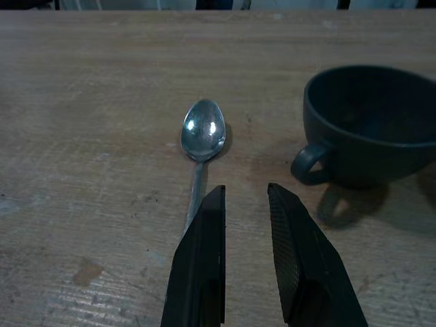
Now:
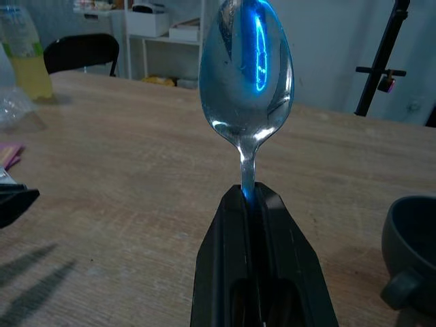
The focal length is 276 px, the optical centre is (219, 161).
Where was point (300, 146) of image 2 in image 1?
[245, 49]
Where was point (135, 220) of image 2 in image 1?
[54, 150]
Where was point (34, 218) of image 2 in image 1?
out of view
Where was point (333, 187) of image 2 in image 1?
[275, 84]
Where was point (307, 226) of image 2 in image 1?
[241, 126]
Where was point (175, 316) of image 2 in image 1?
[88, 232]
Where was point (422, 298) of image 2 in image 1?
[336, 168]
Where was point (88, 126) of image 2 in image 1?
[7, 65]
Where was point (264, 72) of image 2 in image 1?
out of view
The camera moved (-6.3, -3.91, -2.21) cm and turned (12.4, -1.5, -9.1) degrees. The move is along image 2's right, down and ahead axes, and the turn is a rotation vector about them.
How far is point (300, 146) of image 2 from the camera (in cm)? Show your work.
Same point in image 1: (245, 49)
Lens distortion: small
Corrected for the turn = (245, 49) rotated by (-12.4, 1.5, 9.1) degrees = (262, 119)
Parallax in x = 262 − 300 = -38 px
Pixels from centre = 262 − 219 = 43 px
Depth = (focal length × move right − pixels from centre × move ahead) ÷ parallax = (276 × (-6.3) − 43 × (-2.21)) ÷ (-38) = (-1738.8 − (-95.03)) ÷ (-38) = -1643.77 ÷ (-38) = 43.3 cm
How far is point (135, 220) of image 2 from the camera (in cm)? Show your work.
Same point in image 1: (54, 150)
Lens distortion: small
Corrected for the turn = (54, 150) rotated by (-12.4, 1.5, 9.1) degrees = (62, 184)
Parallax in x = 62 − 135 = -73 px
Pixels from centre = 62 − 219 = -157 px
Depth = (focal length × move right − pixels from centre × move ahead) ÷ parallax = (276 × (-6.3) − (-157) × (-2.21)) ÷ (-73) = (-1738.8 − 346.97) ÷ (-73) = -2085.77 ÷ (-73) = 28.6 cm
